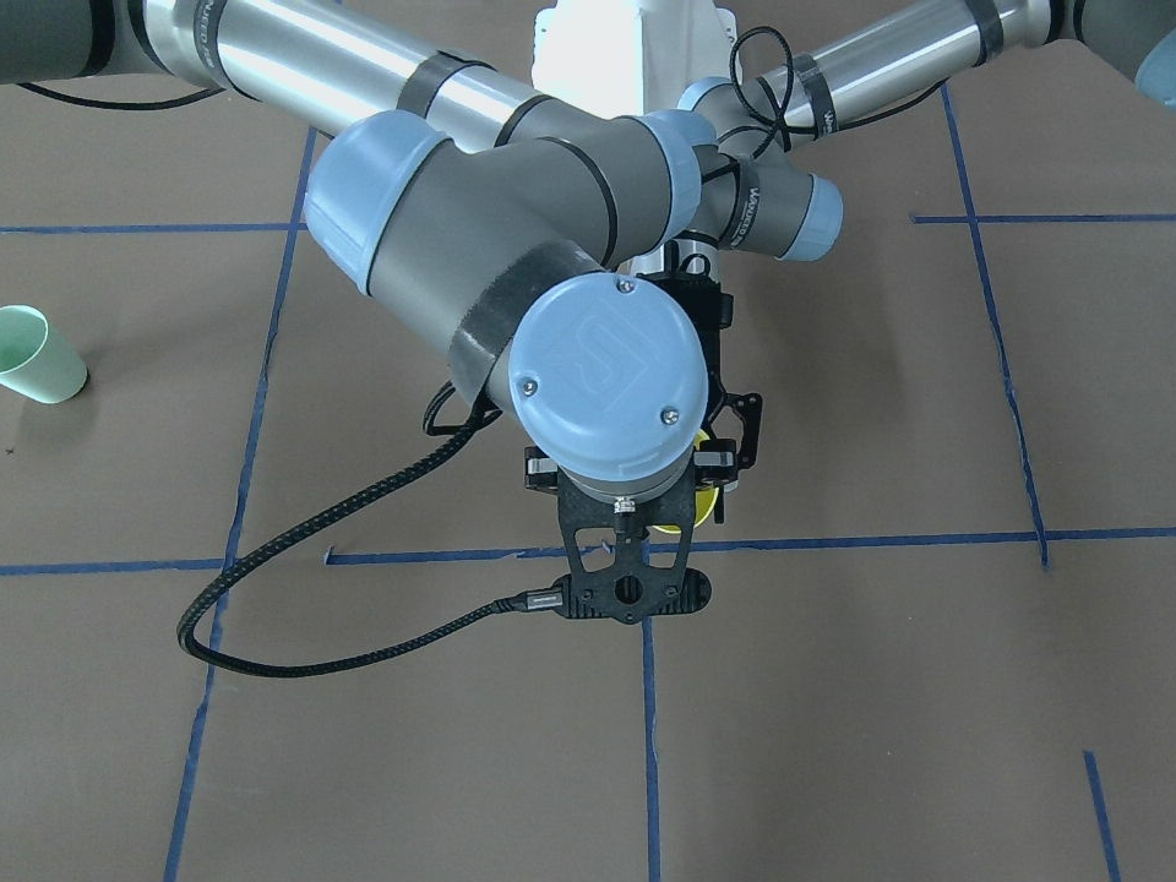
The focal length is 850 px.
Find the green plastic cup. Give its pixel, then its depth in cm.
(18, 346), 83.6 cm
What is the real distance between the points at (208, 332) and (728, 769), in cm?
71.2
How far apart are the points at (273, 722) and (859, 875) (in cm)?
53.2
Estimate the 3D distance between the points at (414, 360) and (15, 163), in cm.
55.5
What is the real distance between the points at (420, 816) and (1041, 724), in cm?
56.3
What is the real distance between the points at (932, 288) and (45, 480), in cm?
95.2
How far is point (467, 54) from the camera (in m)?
1.088
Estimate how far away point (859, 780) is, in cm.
75.5
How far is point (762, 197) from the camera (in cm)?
70.4
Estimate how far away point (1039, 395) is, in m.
0.926
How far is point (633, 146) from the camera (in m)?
0.449
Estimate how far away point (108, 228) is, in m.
0.964
